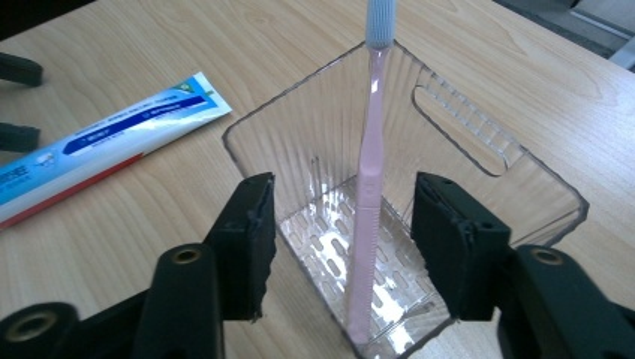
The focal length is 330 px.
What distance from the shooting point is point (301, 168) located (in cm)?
19.3

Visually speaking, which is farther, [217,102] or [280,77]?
[280,77]

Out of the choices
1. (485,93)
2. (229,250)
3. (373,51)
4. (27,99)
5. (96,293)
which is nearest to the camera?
(229,250)

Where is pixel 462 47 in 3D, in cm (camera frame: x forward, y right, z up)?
(30.9, 13.8, 12.6)

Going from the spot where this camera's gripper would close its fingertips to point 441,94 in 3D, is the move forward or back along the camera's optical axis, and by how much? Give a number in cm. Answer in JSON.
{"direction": "forward", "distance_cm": 2.6}

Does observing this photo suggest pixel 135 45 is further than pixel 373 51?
Yes

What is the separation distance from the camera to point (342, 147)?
8.06 inches

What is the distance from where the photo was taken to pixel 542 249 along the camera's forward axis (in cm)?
7.1

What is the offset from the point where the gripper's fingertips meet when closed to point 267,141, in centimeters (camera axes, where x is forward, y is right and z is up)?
(4.5, -3.3, 2.5)

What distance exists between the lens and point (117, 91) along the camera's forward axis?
0.305 m

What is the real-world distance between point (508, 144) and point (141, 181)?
24.9 centimetres

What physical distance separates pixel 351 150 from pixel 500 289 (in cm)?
14.8

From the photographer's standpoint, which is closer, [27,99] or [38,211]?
[38,211]

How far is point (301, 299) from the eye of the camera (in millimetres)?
206

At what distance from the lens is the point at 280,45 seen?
0.322 m

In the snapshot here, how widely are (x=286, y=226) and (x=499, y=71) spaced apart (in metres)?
0.236

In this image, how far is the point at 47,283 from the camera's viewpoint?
0.721 feet

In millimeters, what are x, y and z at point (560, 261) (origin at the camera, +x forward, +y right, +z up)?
(67, 50, -17)

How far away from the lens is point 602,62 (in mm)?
291

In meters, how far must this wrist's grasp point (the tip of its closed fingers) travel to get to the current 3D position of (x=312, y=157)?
0.083

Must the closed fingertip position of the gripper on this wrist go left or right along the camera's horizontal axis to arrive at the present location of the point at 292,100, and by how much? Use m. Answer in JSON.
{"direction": "left", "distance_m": 0.020}

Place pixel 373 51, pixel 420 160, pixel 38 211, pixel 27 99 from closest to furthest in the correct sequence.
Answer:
1. pixel 373 51
2. pixel 420 160
3. pixel 38 211
4. pixel 27 99

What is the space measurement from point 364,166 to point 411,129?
3.4cm

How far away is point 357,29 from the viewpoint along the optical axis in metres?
0.329

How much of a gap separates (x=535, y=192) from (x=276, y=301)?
0.155 meters

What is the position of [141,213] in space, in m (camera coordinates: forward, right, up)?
(0.241, -0.130, -0.025)

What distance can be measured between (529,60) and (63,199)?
414 millimetres
